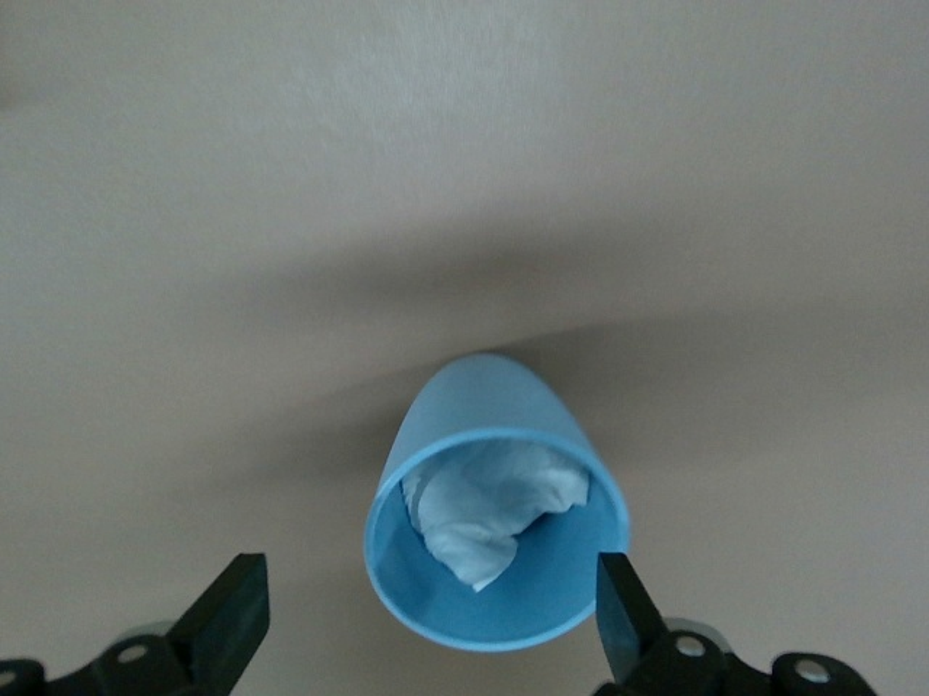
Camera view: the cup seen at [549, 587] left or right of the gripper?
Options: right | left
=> right
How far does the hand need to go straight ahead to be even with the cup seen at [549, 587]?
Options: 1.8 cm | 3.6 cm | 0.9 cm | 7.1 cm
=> 3.6 cm
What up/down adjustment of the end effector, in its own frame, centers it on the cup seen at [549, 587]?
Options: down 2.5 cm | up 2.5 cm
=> down 2.5 cm
